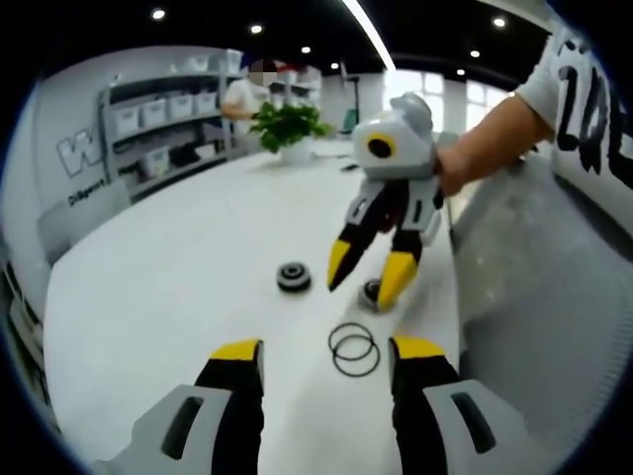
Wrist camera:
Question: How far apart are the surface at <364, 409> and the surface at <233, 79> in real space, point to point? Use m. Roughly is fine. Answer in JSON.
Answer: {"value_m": 3.21}

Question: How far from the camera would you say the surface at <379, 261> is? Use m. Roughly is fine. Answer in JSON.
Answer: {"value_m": 0.29}

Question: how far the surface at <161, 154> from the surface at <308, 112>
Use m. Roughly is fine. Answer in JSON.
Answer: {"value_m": 1.86}

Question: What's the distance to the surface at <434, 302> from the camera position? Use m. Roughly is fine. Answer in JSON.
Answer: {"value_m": 0.22}

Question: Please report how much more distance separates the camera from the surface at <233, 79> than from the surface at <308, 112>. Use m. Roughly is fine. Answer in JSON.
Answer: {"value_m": 1.22}

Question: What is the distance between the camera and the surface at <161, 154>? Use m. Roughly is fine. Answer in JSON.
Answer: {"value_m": 1.60}

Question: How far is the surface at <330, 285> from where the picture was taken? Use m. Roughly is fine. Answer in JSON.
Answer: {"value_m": 0.19}

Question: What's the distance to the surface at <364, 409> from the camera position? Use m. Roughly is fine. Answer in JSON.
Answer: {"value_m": 0.13}

